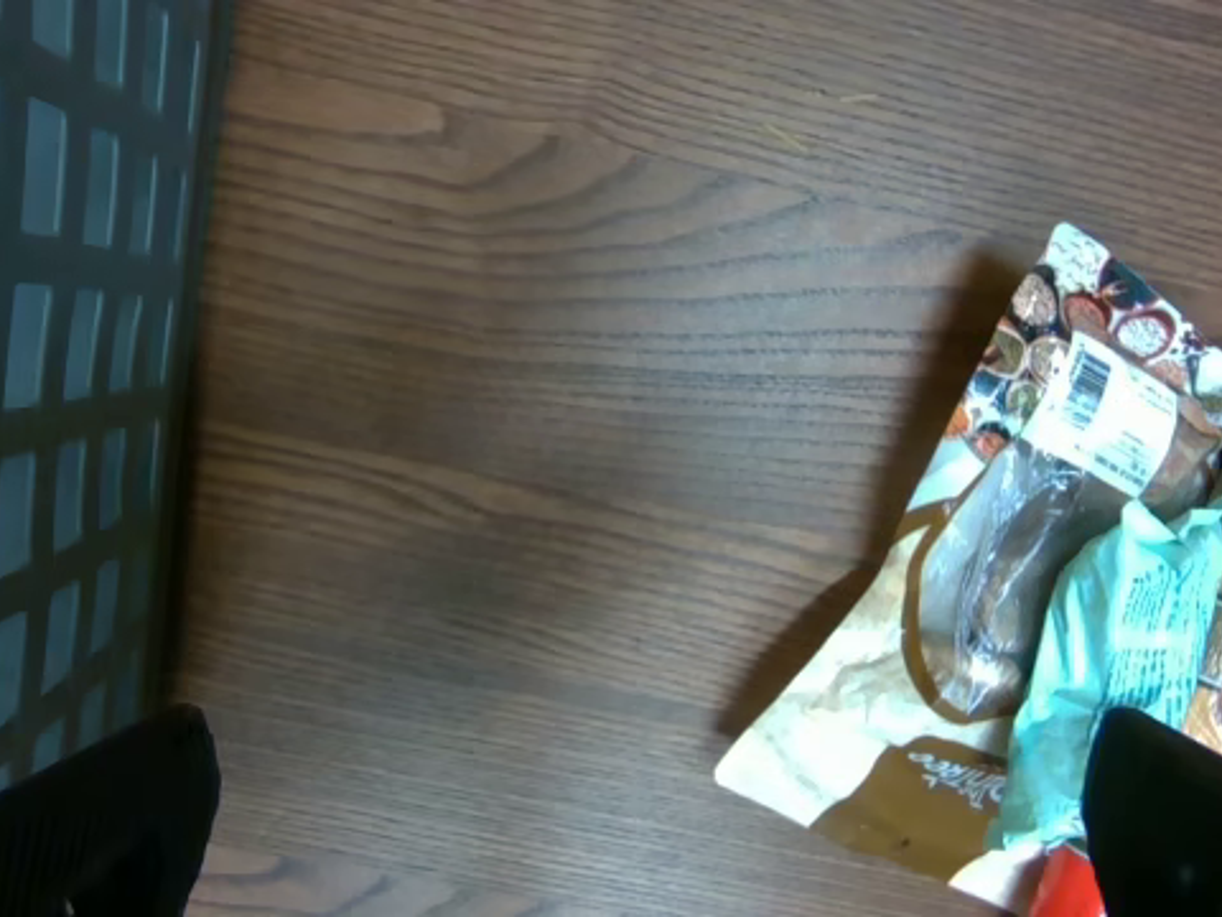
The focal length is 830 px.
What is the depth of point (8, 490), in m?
0.19
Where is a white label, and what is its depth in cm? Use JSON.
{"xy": [1103, 419], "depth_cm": 26.8}
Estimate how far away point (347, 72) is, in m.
0.28
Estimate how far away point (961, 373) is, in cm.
30.5
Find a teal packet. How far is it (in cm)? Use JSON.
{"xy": [1136, 587], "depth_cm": 26.2}
